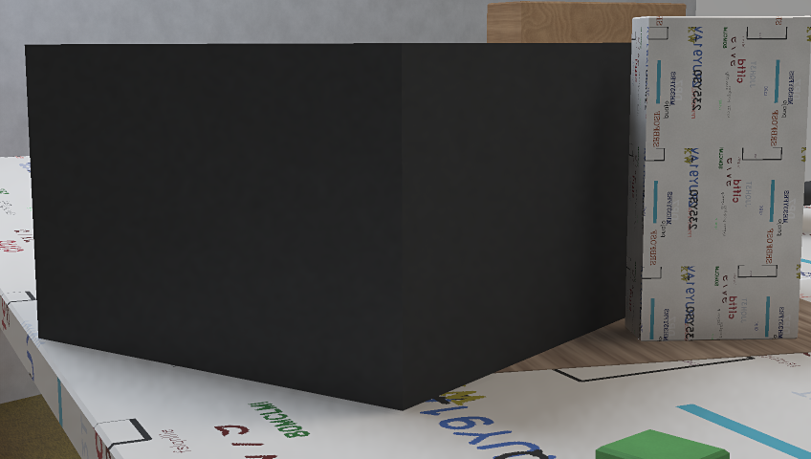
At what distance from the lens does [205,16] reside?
361.4 centimetres

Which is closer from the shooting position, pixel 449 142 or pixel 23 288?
pixel 449 142

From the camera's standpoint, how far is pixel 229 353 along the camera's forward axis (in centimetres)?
64.3

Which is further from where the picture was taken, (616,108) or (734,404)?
(616,108)

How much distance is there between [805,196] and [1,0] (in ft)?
8.231

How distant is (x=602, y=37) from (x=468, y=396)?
7.869 ft

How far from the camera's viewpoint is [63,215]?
70.4cm

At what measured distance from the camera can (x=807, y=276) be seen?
0.918 meters

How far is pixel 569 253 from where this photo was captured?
2.331 ft

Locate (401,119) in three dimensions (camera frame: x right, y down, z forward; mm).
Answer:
(-2, -50, 563)

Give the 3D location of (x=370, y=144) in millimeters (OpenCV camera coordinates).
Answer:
(-16, -39, 575)

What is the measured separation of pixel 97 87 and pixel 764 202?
0.377 metres

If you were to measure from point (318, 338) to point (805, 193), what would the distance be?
636 mm

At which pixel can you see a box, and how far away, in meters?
(716, 177), 0.705 meters

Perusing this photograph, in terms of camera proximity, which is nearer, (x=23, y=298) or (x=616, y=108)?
(x=616, y=108)

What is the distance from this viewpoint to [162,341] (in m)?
0.671

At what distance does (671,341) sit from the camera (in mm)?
717

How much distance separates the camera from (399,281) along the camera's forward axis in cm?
57.5
